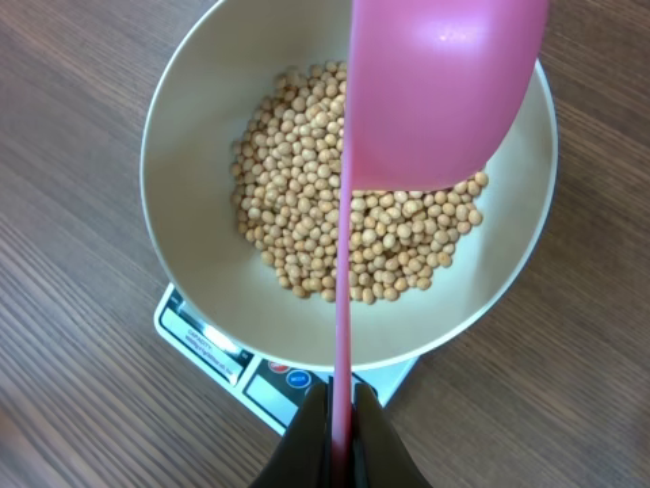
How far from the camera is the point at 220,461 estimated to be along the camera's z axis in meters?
0.29

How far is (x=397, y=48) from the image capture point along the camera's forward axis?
0.10 m

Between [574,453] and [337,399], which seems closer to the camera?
[337,399]

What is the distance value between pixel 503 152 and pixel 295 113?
0.10 m

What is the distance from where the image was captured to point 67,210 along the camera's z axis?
33.2 cm

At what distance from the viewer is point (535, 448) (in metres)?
0.24

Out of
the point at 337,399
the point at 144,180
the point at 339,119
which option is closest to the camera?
the point at 337,399

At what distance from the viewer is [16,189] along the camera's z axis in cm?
34.6

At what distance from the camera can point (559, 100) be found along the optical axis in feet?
0.80

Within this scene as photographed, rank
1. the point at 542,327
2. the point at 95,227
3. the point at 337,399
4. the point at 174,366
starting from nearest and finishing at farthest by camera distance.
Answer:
1. the point at 337,399
2. the point at 542,327
3. the point at 174,366
4. the point at 95,227

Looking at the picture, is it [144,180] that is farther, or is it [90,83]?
[90,83]

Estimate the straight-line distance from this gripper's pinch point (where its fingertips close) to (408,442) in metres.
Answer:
0.19

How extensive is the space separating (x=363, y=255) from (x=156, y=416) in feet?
0.64

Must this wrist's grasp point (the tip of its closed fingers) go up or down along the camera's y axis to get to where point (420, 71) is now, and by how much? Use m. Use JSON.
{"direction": "up", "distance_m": 0.073}

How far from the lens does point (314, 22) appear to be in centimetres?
21.2

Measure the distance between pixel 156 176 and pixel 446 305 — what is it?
0.455 ft

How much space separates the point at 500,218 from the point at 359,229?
6.6 centimetres

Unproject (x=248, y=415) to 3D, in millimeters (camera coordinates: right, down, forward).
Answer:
(-49, 111, 285)

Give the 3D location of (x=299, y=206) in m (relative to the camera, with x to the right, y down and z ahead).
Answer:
(-0.012, -0.018, 0.220)

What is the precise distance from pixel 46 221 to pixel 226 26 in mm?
230

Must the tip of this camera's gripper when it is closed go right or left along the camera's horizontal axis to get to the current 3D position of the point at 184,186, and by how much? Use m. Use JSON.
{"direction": "left", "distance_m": 0.070}

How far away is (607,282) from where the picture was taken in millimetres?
232

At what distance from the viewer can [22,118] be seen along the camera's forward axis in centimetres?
34.8

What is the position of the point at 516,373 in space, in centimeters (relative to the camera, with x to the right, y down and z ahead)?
(10.8, 7.3, 24.3)

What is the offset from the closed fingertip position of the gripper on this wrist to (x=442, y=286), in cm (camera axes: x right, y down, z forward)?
(5.2, -1.5, 11.0)

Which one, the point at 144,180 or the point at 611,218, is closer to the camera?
the point at 144,180

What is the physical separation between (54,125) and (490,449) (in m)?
0.38
